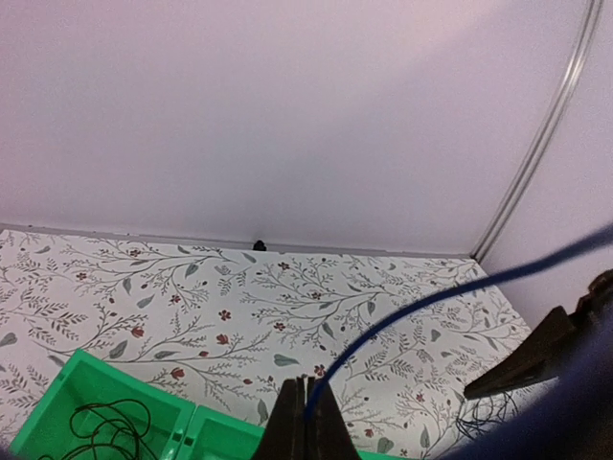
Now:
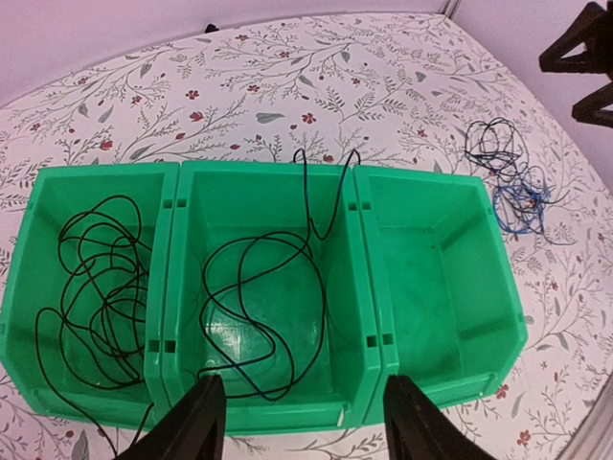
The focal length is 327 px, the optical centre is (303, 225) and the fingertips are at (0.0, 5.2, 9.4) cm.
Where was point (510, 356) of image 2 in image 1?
out of view
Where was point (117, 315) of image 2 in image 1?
out of view
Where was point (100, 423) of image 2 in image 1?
out of view
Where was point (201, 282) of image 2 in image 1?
out of view
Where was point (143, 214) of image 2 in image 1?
[153, 419]
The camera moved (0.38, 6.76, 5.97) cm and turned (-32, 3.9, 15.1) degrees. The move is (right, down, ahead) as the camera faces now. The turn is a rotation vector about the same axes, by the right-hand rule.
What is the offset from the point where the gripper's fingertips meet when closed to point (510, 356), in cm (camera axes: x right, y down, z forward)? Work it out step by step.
Same point in image 1: out of view, so can't triangulate
Depth ≈ 19.7 cm
Right of the camera ≈ 15.5 cm
Down from the camera ≈ 9.8 cm
Offset = (right, down, depth) − fingertips = (15.5, 9.8, 19.7) − (0.0, 5.2, 9.4) = (15.5, 4.6, 10.3) cm
Between the fingers? no
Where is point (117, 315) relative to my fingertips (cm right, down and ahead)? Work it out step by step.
Same point in image 1: out of view, so can't triangulate
Depth ≈ 22.9 cm
Right of the camera ≈ -15.1 cm
Down from the camera ≈ 7.3 cm
Offset = (right, down, depth) − fingertips = (-15.1, 7.3, 22.9) − (0.0, 5.2, 9.4) = (-15.1, 2.1, 13.5) cm
Between the fingers? no
